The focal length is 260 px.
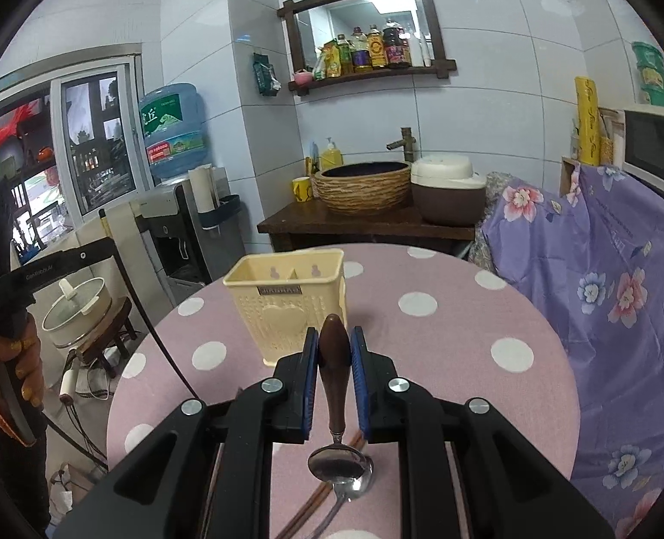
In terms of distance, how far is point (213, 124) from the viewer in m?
0.909

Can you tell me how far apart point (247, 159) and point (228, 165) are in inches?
4.39

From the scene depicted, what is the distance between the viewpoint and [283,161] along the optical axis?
112.5 cm

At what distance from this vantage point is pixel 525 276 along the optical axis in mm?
594

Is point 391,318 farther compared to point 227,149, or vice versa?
point 227,149

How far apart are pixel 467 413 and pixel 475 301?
0.423 m

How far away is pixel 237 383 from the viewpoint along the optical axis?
1.150 feet

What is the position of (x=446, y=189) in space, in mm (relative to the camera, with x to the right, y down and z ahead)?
(309, -216, 646)

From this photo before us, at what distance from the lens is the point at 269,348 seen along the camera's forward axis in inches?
14.10

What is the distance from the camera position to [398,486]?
196 mm

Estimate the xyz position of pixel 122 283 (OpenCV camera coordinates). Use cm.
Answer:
(-90.2, 6.3, 87.5)

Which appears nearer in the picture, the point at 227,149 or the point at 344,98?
the point at 227,149

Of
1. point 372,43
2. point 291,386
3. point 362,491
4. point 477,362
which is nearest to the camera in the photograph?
point 291,386

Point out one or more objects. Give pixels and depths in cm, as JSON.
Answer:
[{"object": "cream perforated utensil holder", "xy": [286, 300], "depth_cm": 29.8}, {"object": "spoon", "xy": [333, 377], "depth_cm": 11.3}]

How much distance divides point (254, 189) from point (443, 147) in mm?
831

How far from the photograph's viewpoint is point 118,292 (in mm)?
851

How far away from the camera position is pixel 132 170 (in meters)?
0.890

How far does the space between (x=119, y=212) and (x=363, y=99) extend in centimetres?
119.9
